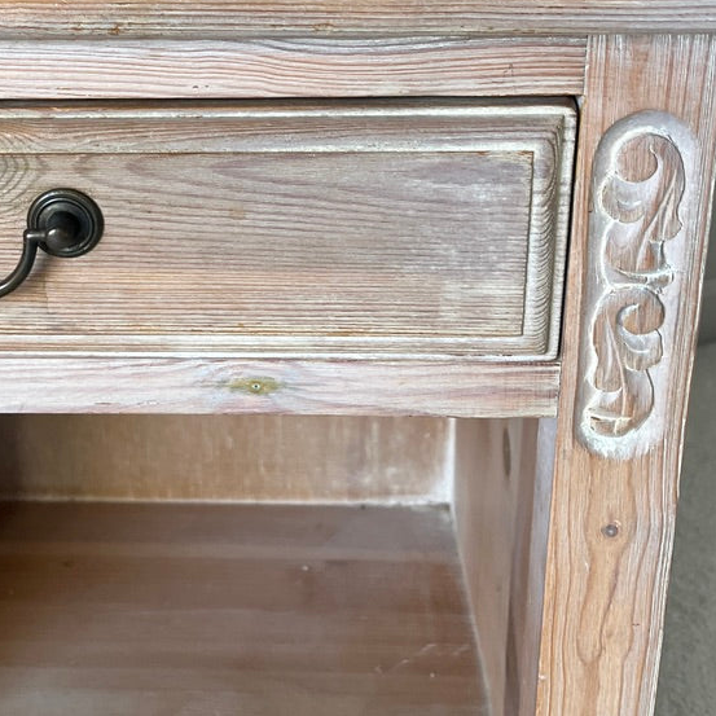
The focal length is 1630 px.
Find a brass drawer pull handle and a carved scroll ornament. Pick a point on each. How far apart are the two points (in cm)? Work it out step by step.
Brass drawer pull handle: pixel (42, 232), depth ≈ 60.3 cm
Carved scroll ornament: pixel (633, 280), depth ≈ 60.5 cm
Offset across the image ≈ 22.0 cm
Depth offset = 60.5 − 60.3 = 0.2 cm
Straight-line distance = √(offset across the image² + depth offset²) = √(22.0² + 0.2²) = 22.0 cm
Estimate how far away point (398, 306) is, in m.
0.61
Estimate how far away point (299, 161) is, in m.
0.60
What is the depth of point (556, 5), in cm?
56.3
